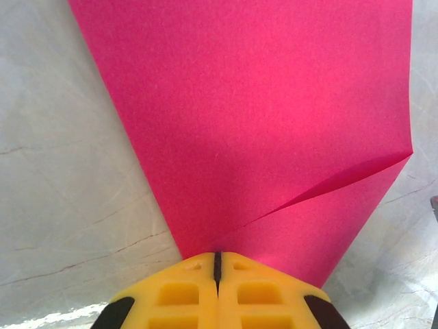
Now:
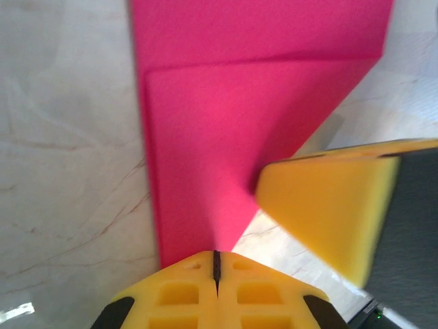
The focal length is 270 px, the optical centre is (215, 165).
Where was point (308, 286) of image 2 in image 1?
on the gripper
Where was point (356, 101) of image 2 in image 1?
[383, 205]
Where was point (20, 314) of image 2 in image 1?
out of view
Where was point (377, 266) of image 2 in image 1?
out of view
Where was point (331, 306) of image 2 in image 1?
on the gripper
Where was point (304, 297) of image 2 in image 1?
on the gripper
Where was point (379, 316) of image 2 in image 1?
out of view
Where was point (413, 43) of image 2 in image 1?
out of view
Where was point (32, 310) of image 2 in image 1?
out of view
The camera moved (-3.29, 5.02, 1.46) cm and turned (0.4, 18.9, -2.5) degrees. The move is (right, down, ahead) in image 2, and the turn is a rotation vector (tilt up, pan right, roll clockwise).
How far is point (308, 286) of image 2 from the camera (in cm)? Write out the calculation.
Same point in image 1: it moves with the camera, so can't triangulate
Depth by eye: about 6.8 cm
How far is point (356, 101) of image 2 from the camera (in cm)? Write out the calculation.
Same point in image 1: (383, 205)
Lens distortion: small
Corrected for the turn = (383, 205) rotated by (-0.4, -18.9, 2.5) degrees = (276, 206)
Shift in y = 206 - 101 = 105 px
Pixels from centre = 206 - 165 = 41 px
Depth = (focal length * move down - pixels from centre * move ahead) / shift = (270 * 5.02 - 41 * 1.46) / 105 = (1355.4 - 59.86) / 105 = 1295.54 / 105 = 12.3 cm
